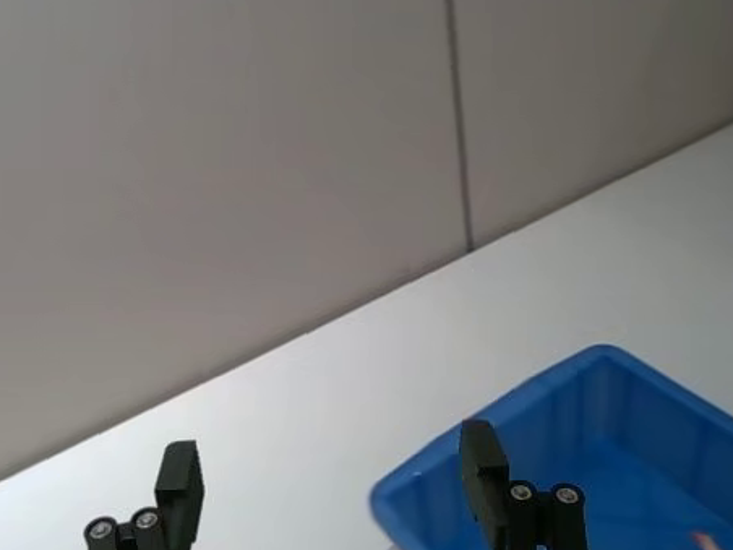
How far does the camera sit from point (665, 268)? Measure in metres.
Its depth is about 0.561 m.
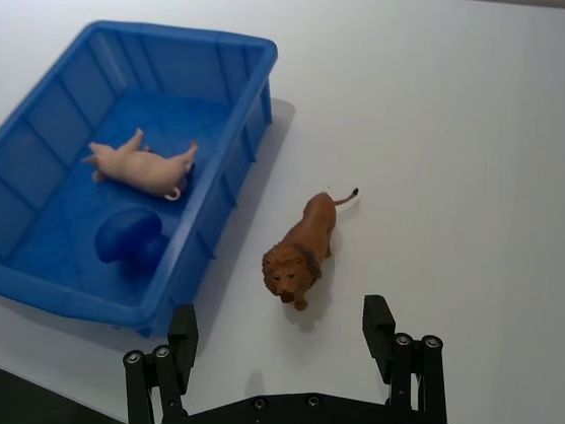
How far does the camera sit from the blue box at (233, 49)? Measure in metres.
Its depth is about 0.325 m.
